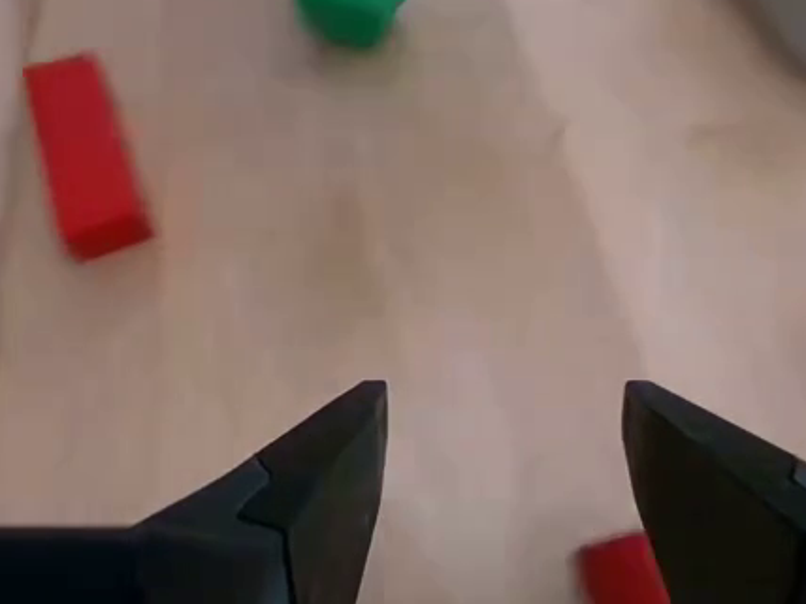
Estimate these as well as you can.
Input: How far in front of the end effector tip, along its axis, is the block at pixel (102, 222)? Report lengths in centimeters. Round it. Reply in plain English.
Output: The gripper's remaining advance to be level with the block at pixel (102, 222) is 8 centimeters.
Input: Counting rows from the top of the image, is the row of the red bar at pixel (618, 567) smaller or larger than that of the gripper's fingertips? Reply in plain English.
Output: The row number is larger for the red bar at pixel (618, 567).
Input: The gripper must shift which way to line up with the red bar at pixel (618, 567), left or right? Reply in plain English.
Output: For alignment with the red bar at pixel (618, 567), the direction of travel is right.
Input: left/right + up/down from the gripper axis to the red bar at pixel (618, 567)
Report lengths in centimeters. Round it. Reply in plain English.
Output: Aligning the claw with the red bar at pixel (618, 567) in the gripper frame takes 3 centimeters right and 5 centimeters down.
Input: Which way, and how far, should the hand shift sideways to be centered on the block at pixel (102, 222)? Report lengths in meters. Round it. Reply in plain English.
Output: To be in line with the block at pixel (102, 222), the fingertips should slide 0.11 meters left.
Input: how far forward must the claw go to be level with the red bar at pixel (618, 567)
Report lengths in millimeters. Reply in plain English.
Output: To be level with the red bar at pixel (618, 567), the gripper must still advance 15 millimeters.
